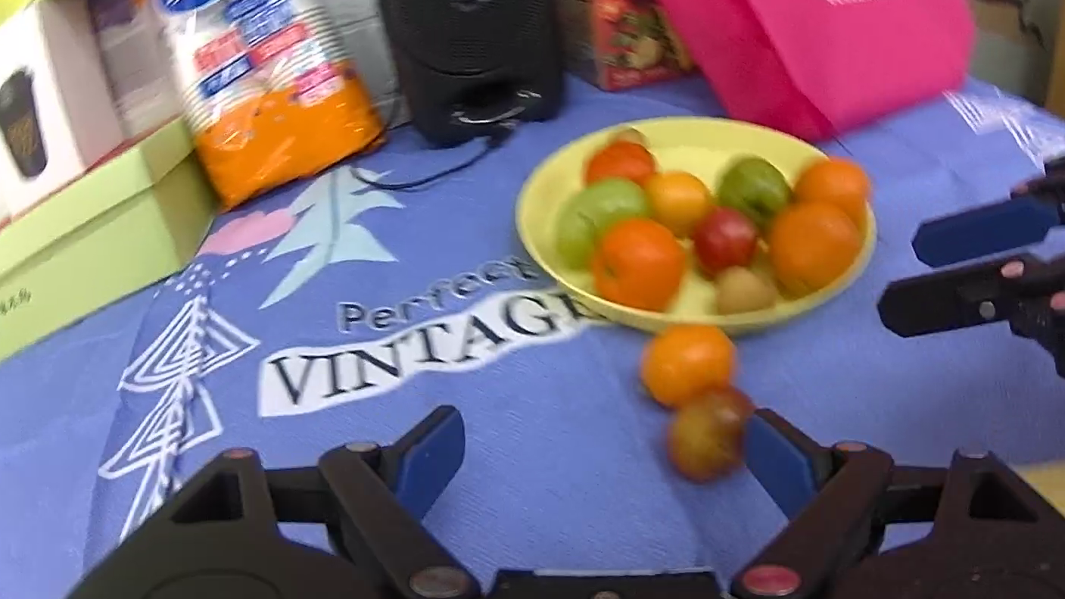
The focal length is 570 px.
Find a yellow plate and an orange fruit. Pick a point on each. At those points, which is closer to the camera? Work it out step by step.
Yellow plate: at (702, 148), depth: about 35.1 cm
Orange fruit: at (689, 360), depth: about 19.2 cm
Compare the depths: 19.2 < 35.1
Closer to the camera: orange fruit
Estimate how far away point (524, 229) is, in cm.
27.1
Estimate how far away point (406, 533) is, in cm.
6.9
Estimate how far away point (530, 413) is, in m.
0.209
